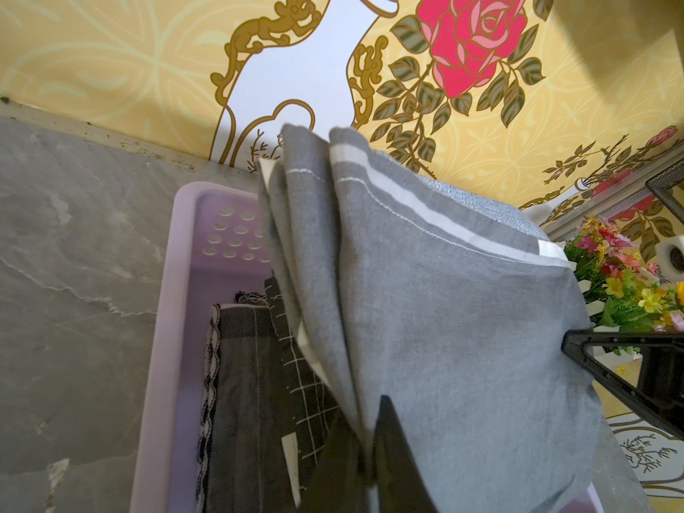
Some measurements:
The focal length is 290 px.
The estimated depth of the basket at 161,333 from the camera is 5.3 inches.
Seen from the camera, of the spot at 308,309 and the spot at 153,277 the further one is the spot at 153,277.
In this image, the depth of the spot at 482,436 is roughly 5.8 inches.
The difference in camera distance, the spot at 174,169 minus the spot at 160,449, is 6.3 inches.
A string stretched from the basket at 161,333 to the spot at 308,309 would measure 3.3 inches.
Measured in 3D, the distance from the spot at 160,449 to the spot at 482,436 is 5.8 inches.
